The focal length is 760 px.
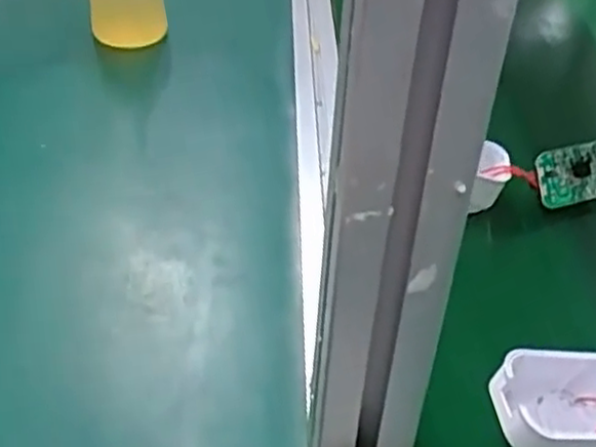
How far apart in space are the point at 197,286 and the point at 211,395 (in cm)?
8.7

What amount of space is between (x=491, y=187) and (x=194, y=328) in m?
0.222

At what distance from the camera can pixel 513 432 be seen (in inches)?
13.30

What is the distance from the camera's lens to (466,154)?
0.736 feet

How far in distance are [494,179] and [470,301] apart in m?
0.082

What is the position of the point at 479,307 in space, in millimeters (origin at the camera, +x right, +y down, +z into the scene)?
(117, 54, 488)

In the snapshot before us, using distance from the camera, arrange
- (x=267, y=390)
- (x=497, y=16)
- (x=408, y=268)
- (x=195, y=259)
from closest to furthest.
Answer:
(x=497, y=16) → (x=408, y=268) → (x=267, y=390) → (x=195, y=259)

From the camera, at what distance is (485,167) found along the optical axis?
515 mm

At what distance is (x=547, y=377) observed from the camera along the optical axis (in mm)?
369

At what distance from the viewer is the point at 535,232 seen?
1.715 feet

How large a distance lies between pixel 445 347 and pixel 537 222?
0.115 meters

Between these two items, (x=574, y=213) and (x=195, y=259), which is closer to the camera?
(x=195, y=259)

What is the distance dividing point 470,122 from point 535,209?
0.332 meters

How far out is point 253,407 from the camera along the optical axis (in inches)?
14.62

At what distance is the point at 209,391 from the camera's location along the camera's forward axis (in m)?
0.384

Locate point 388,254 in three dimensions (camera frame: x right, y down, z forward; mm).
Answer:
(30, 10, 249)

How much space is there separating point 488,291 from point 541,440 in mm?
173

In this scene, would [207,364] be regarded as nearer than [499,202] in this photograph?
Yes

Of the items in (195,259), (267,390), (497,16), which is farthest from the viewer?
(195,259)

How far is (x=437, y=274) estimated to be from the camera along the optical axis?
25.2 cm

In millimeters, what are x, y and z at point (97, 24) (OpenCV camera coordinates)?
(-224, -223, 847)

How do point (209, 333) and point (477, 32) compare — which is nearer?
point (477, 32)

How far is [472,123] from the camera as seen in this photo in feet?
0.714
